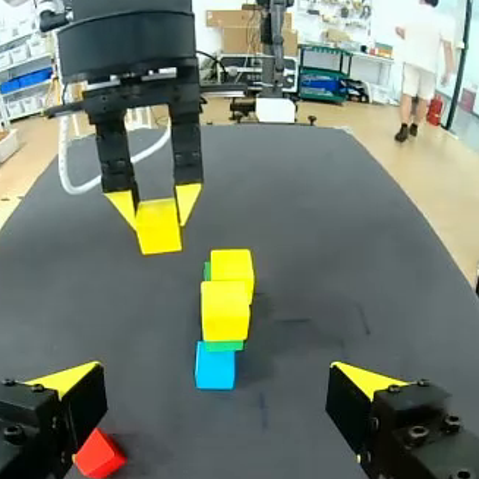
**Which side of the red cube at pixel (98,459) would you tap to send it away from the middle of the picture, right or left?**
right

**To help someone find the yellow cube at pixel (226,309), should I tell them to look right of the red cube at pixel (98,459) in the image?**
yes

**Reading the image from its top edge downward, does the red cube at pixel (98,459) come after the yellow cube at pixel (226,309)?**
yes

